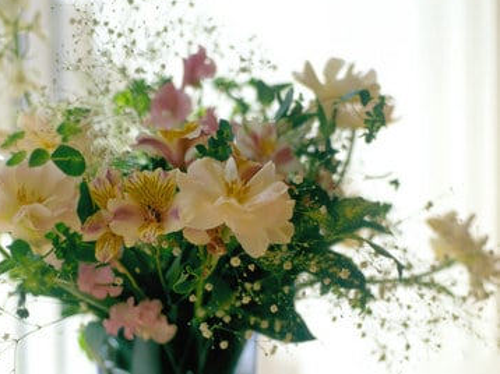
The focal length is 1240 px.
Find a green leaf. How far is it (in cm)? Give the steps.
Position in the image: (278, 318)
Edges: (259, 303), (313, 339)
Apparent size = sqrt((313 - 259)^2 + (339 - 303)^2) = 65 px
Actual size ≈ 5.1 cm
Depth = focal length * actual size / apparent size = 1240 * 5.1 / 65 = 97.3 cm
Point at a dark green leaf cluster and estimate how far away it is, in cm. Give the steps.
Position in the image: (56, 156)
Edges: (10, 156), (84, 161)
Apparent size = sqrt((84 - 10)^2 + (161 - 156)^2) = 74 px
Actual size ≈ 5.4 cm
Depth = focal length * actual size / apparent size = 1240 * 5.4 / 74 = 90.5 cm
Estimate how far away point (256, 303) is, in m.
0.97
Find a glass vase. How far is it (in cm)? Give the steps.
Position in the image: (179, 355)
Edges: (101, 356), (254, 353)
Apparent size = sqrt((254 - 101)^2 + (356 - 353)^2) = 153 px
Actual size ≈ 12.4 cm
Depth = focal length * actual size / apparent size = 1240 * 12.4 / 153 = 100.5 cm
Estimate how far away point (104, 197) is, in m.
0.90
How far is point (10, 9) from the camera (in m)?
1.10
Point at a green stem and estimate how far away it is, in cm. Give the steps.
Position in the image: (414, 277)
Edges: (368, 282), (456, 261)
Apparent size = sqrt((456 - 368)^2 + (282 - 261)^2) = 90 px
Actual size ≈ 7.3 cm
Depth = focal length * actual size / apparent size = 1240 * 7.3 / 90 = 100.6 cm
